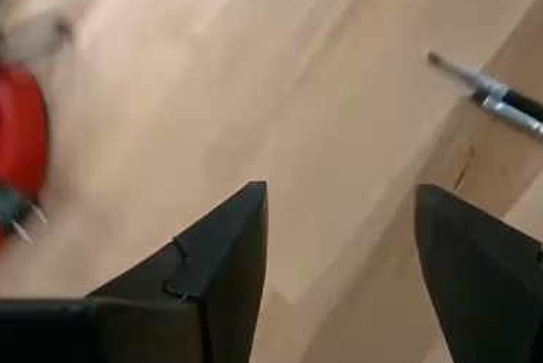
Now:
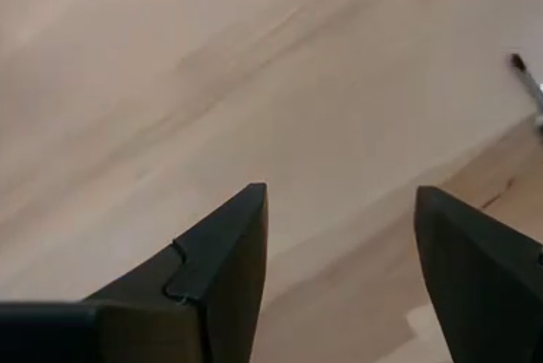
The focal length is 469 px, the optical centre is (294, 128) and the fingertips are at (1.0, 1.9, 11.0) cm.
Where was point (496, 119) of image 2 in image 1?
[436, 106]
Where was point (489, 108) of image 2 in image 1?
[429, 99]
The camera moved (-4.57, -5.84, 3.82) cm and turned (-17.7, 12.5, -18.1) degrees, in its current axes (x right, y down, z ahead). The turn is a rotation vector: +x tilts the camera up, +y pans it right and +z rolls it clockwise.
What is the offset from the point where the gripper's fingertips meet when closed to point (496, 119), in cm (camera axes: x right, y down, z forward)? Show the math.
Same point in image 1: (436, 106)
Lens distortion: small
Without the rotation = (436, 106) rotated by (17.7, -12.5, 18.1) degrees = (358, -9)
Parallax in x = 358 - 496 = -138 px
Pixels from centre = 358 - 294 = 64 px
Depth = (focal length × move right - pixels from centre × move ahead) / parallax = (469 × (-4.57) - 64 × 3.82) / (-138) = (-2143.33 - 244.48) / (-138) = -2387.81 / (-138) = 17.3 cm
Right of the camera = (x - centre x) × depth / focal length = (496 - 294) × 17.3 / 469 = 7.5 cm
Down from the camera = (y - centre y) × depth / focal length = (119 - 128) × 17.3 / 469 = -0.3 cm
From the fingertips = (right, down, depth) - fingertips = (7.5, -0.3, 17.3) - (1.0, 1.9, 11.0) = (6.5, -2.2, 6.3) cm
Would closing now pinch that exact spot? no
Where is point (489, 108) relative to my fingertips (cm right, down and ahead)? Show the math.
Same point in image 1: (429, 99)
Lens distortion: small
Without the rotation = (429, 99) rotated by (17.7, -12.5, 18.1) degrees = (354, -18)
Parallax in x = 354 - 489 = -135 px
Pixels from centre = 354 - 294 = 60 px
Depth = (focal length × move right - pixels from centre × move ahead) / parallax = (469 × (-4.57) - 60 × 3.82) / (-135) = (-2143.33 - 229.2) / (-135) = -2372.53 / (-135) = 17.6 cm
Right of the camera = (x - centre x) × depth / focal length = (489 - 294) × 17.6 / 469 = 7.3 cm
Down from the camera = (y - centre y) × depth / focal length = (108 - 128) × 17.6 / 469 = -0.8 cm
From the fingertips = (right, down, depth) - fingertips = (7.3, -0.8, 17.6) - (1.0, 1.9, 11.0) = (6.3, -2.7, 6.6) cm
Would closing now pinch that exact spot? no
